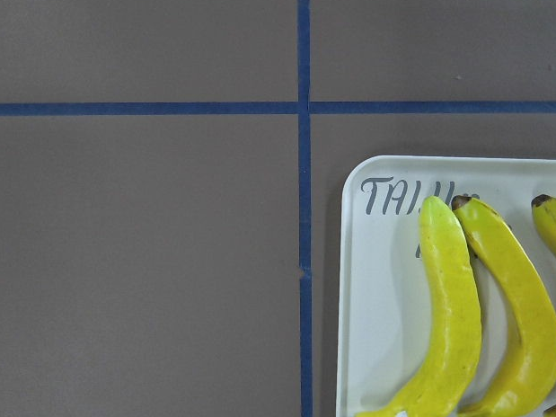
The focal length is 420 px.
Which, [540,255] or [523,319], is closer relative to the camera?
[523,319]

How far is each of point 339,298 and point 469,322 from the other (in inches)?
4.03

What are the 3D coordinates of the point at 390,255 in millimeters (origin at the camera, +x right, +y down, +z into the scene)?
(94, 40, 350)

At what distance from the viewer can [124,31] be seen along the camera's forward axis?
334mm

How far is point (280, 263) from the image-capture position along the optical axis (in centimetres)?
34.9

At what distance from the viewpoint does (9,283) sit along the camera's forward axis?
1.129 ft

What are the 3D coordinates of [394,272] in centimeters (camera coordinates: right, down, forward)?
(9.8, 5.4, 35.1)

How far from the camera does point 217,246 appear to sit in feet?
1.139

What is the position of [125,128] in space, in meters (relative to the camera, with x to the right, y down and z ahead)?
(-0.124, -0.064, 0.339)

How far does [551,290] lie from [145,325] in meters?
0.349

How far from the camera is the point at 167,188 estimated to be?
1.126 ft

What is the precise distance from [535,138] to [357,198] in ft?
0.518

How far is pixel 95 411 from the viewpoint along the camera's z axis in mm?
351

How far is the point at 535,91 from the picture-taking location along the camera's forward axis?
0.347 metres

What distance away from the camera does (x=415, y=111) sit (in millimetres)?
345

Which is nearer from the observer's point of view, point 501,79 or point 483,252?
point 483,252

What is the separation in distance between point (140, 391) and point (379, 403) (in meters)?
0.203

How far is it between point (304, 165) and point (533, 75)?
0.205m

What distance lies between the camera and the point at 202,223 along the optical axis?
1.134 ft

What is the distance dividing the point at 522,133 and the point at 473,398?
0.228 metres
